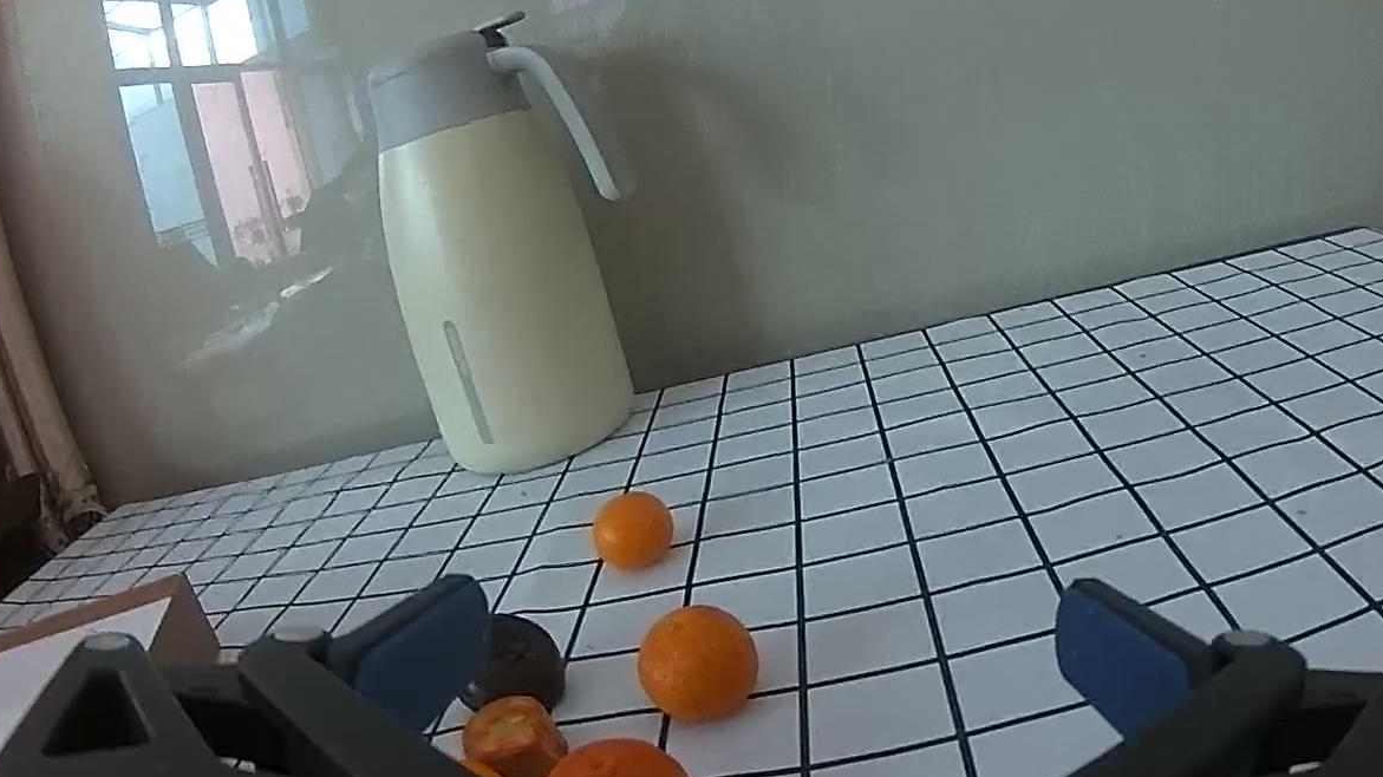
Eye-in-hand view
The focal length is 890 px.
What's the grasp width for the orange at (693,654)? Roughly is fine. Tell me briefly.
I'd say 39 mm.
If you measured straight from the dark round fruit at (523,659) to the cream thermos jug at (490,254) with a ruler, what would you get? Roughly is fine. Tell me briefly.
roughly 282 mm
